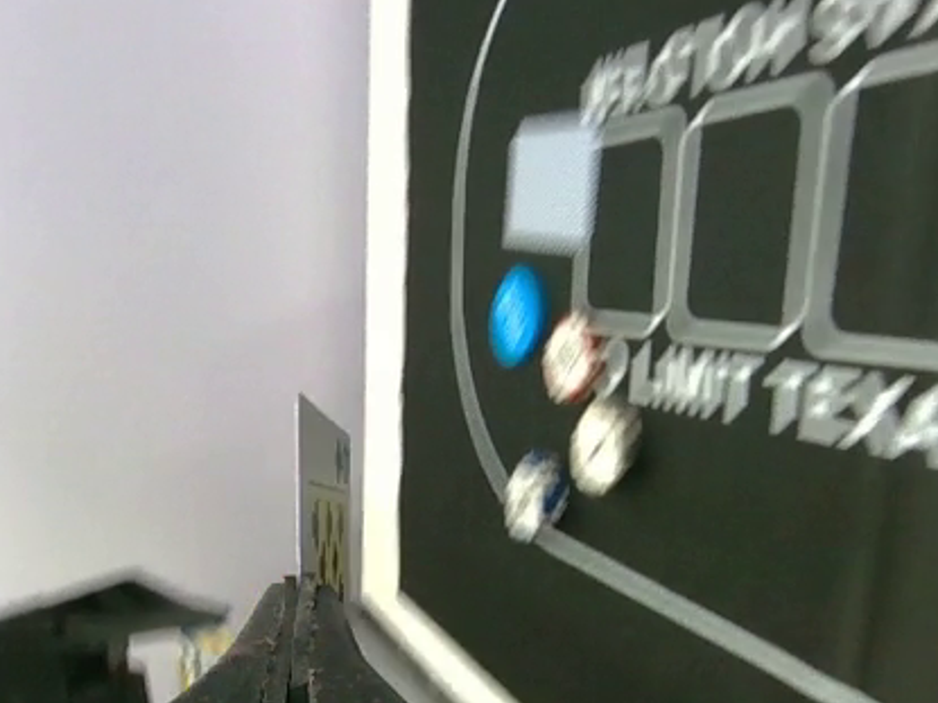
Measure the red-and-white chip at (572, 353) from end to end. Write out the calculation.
Real span ≈ 4.6 cm
Edge pixels: (572, 313), (572, 401)
Span in pixels = 401 - 313 = 88 px
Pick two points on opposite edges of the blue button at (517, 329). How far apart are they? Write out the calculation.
Real span ≈ 5.7 cm
Edge pixels: (517, 267), (517, 365)
Span in pixels = 365 - 267 = 98 px
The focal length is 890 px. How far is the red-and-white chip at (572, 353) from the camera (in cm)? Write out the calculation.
Distance = focal length * real span / span in pixels = 890 * 4.6 / 88 = 46.5 cm
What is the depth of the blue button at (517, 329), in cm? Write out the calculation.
Distance = focal length * real span / span in pixels = 890 * 5.7 / 98 = 51.8 cm
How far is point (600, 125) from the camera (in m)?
0.442
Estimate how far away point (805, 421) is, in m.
0.333
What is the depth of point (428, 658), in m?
0.705
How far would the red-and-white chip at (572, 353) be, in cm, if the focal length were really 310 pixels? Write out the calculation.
Distance = focal length * real span / span in pixels = 310 * 4.6 / 88 = 16.2 cm
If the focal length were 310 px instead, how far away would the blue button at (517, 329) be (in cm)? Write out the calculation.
Distance = focal length * real span / span in pixels = 310 * 5.7 / 98 = 18.0 cm
